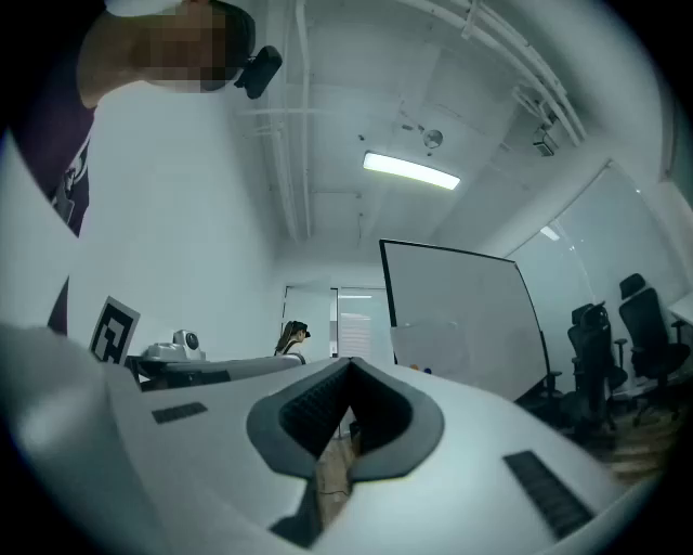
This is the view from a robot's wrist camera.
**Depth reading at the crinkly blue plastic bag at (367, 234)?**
I can't find the crinkly blue plastic bag in this picture.

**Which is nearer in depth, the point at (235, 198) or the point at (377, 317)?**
The point at (235, 198) is in front.

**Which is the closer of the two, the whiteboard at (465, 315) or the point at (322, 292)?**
The whiteboard at (465, 315) is in front.

